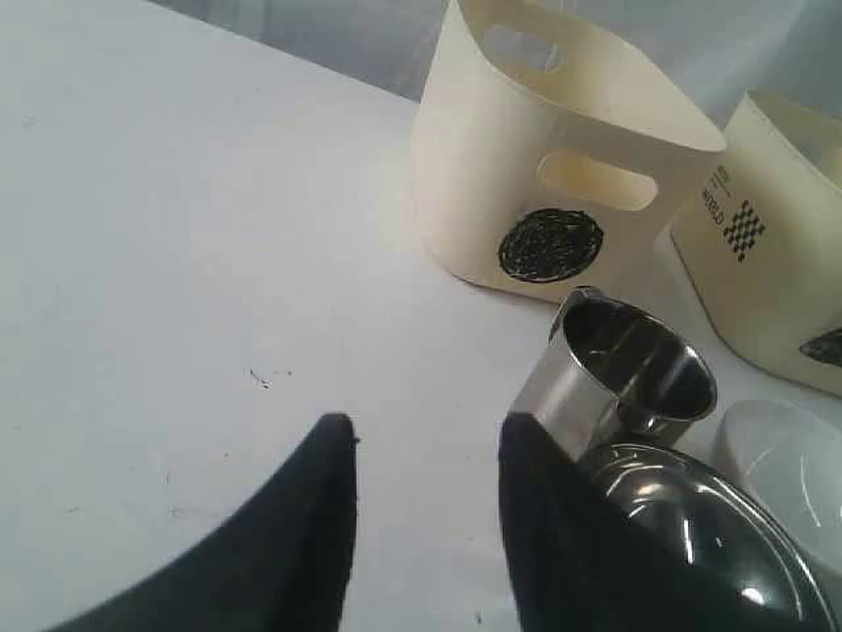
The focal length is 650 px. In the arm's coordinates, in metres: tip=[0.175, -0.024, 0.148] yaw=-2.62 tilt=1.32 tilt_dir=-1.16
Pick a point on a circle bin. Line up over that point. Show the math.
Circle bin: pixel (553, 173)
Where the gripper would land: below the image
Error right in the image ≈ 0.111 m
Error up in the image ≈ 0.295 m
Image right, in the arm's axes = (cos(yaw), sin(yaw)) = (cos(-2.62), sin(-2.62)) = (-0.867, -0.498)
Image up, in the arm's axes = (-sin(yaw), cos(yaw)) = (0.498, -0.867)
Move = error right × image right + error up × image up = 0.111 × (-0.867, -0.498) + 0.295 × (0.498, -0.867) = (0.051, -0.311) m
New position = tip + move = (0.175, -0.024) + (0.051, -0.311) = (0.226, -0.335) m
Length of the move = √(0.051² + (-0.311)²) = 0.315 m
Lined up before moving (within 0.02 m)? 0.315 ≥ 0.02, so no
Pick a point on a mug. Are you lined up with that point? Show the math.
Mug: pixel (619, 375)
Where the gripper would land: below the image
Error right in the image ≈ 0.161 m
Error up in the image ≈ 0.183 m
Image right, in the arm's axes = (cos(yaw), sin(yaw)) = (cos(-2.62), sin(-2.62)) = (-0.867, -0.498)
Image up, in the arm's axes = (-sin(yaw), cos(yaw)) = (0.498, -0.867)
Move = error right × image right + error up × image up = 0.161 × (-0.867, -0.498) + 0.183 × (0.498, -0.867) = (-0.048, -0.239) m
New position = tip + move = (0.175, -0.024) + (-0.048, -0.239) = (0.127, -0.263) m
Length of the move = √((-0.048)² + (-0.239)²) = 0.244 m
Lined up (within 0.02 m)? 0.244 ≥ 0.02, so no
